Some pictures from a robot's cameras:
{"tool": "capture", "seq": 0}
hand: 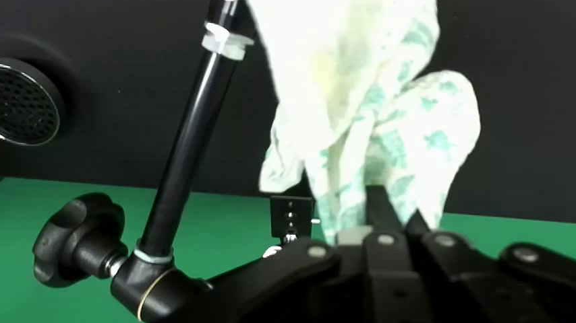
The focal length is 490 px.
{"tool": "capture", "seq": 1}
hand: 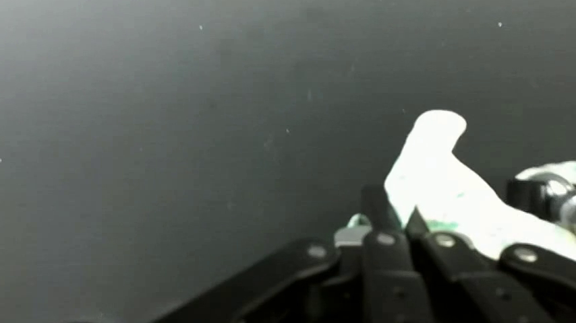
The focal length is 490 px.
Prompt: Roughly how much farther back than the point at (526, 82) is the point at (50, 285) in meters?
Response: I'd say 0.085 m.

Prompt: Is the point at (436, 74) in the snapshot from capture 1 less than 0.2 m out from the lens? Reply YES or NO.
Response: NO

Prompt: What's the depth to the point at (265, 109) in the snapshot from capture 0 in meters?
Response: 0.494 m.

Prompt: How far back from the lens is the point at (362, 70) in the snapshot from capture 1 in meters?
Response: Approximately 0.328 m.

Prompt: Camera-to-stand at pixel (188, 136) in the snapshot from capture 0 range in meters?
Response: Roughly 0.303 m.

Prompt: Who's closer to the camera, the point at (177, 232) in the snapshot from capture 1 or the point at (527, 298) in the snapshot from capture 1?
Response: Should be the point at (527, 298) in the snapshot from capture 1.

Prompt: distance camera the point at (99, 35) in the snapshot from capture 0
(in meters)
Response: Maybe 0.465 m.

